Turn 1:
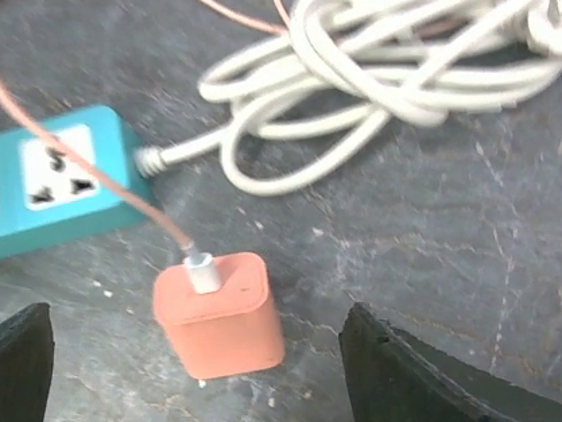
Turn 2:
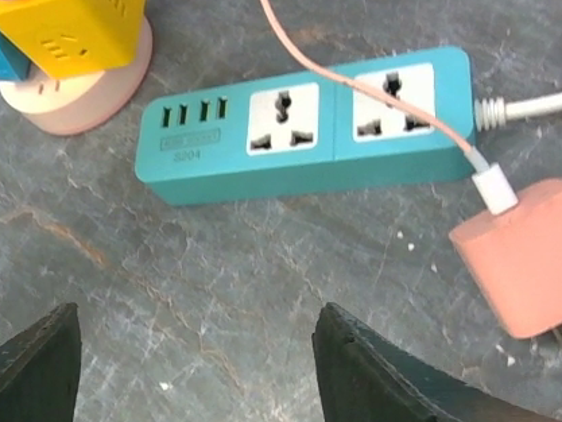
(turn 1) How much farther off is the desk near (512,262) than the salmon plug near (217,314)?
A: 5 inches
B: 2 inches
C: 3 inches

B

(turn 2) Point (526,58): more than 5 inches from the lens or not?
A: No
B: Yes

B

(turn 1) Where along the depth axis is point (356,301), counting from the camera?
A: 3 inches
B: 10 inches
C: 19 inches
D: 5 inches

B

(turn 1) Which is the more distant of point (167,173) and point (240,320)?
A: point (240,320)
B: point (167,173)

B

